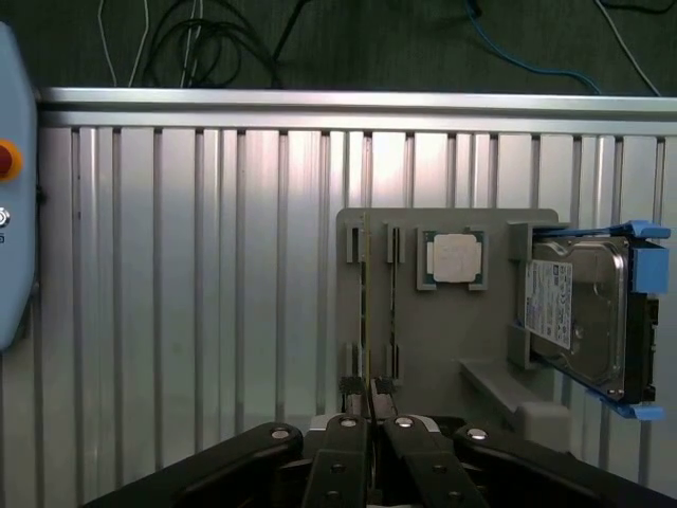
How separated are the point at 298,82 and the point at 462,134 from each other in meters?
0.932

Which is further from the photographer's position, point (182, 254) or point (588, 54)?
point (588, 54)

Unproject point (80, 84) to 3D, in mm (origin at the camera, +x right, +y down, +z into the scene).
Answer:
(-755, -515, 1212)

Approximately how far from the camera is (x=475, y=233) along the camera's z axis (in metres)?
0.376

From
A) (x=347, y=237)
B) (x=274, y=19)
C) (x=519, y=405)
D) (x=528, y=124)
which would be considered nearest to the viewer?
(x=519, y=405)

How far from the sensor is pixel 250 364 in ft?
1.311

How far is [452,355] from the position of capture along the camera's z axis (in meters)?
0.389

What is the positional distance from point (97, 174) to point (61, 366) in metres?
0.190

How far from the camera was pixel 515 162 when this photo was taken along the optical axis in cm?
39.1

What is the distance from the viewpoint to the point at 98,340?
400mm

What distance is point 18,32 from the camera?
3.973 ft

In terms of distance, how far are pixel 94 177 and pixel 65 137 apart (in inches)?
1.82

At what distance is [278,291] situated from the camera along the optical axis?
1.301ft

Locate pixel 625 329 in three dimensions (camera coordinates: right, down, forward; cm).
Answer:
(17.1, 4.2, 24.4)

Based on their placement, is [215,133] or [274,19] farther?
[274,19]

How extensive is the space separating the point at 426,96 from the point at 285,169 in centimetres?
15.0

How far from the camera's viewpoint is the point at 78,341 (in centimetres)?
40.0

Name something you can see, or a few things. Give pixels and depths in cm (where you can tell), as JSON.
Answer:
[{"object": "tray", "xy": [444, 329], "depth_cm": 38.8}, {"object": "hard drive", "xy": [577, 307], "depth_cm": 28.6}, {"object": "ram", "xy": [365, 319]}]
